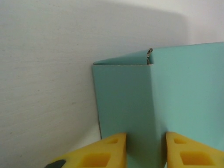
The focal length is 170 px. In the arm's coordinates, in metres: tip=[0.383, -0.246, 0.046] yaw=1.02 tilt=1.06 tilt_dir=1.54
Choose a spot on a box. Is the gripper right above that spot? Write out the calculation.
Box: pixel (188, 91)
Going straight down, the gripper lands at: (140, 141)
Offset right in the picture: about 0.034 m
Offset up in the picture: about 0.025 m
Picture right, in the arm's axes = (cos(yaw), sin(yaw)) = (cos(1.02), sin(1.02)) = (0.523, 0.852)
Picture up, in the arm's axes = (-sin(yaw), cos(yaw)) = (-0.852, 0.523)
Move = offset right * picture right + offset up * picture up = 0.034 * (0.523, 0.852) + 0.025 * (-0.852, 0.523) = (-0.004, 0.042) m
New position = tip + move = (0.383, -0.246) + (-0.004, 0.042) = (0.379, -0.204) m
Distance to move = sqrt((-0.004)^2 + 0.042^2) = 0.042 m
Lined up (within 0.02 m)? 0.042 >= 0.02, so no
